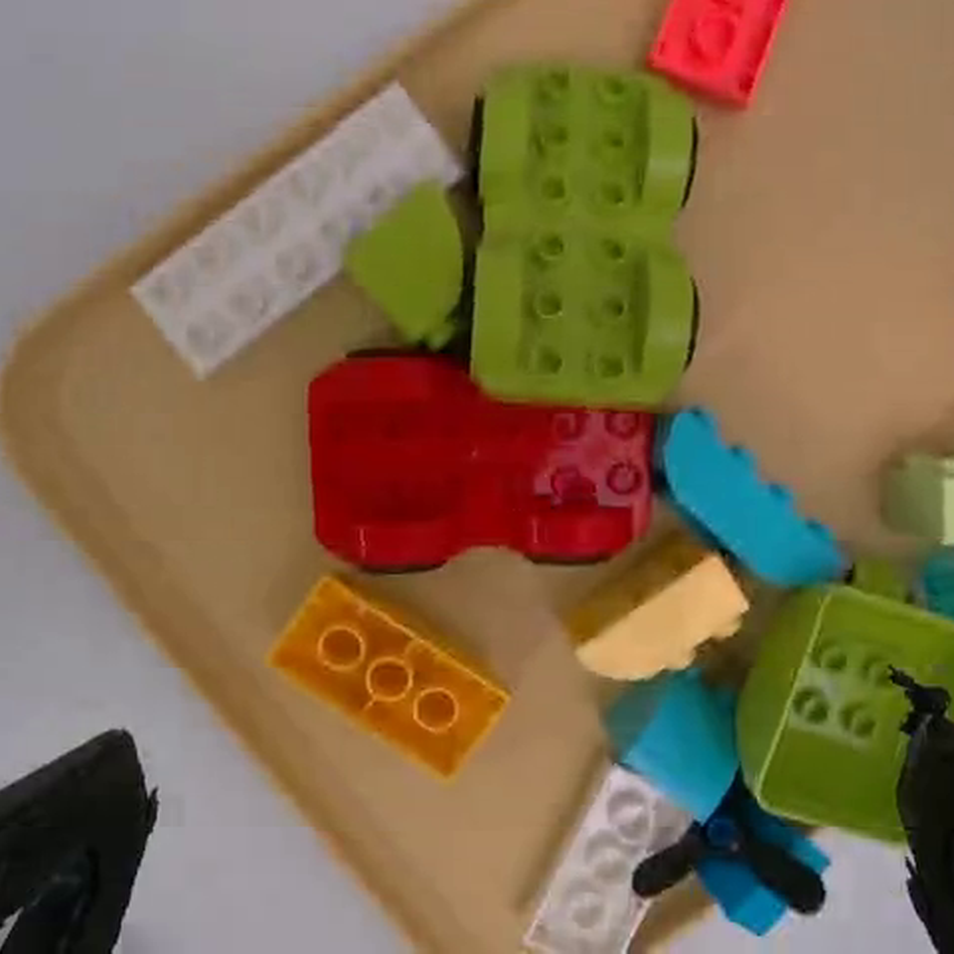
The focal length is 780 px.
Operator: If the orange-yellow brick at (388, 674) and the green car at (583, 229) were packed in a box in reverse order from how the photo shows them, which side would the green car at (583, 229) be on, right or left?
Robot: left
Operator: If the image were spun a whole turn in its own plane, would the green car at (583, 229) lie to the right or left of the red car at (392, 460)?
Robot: right
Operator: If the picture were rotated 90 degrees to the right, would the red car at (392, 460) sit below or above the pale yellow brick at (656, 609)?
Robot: above
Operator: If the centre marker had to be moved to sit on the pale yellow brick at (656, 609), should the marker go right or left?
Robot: right
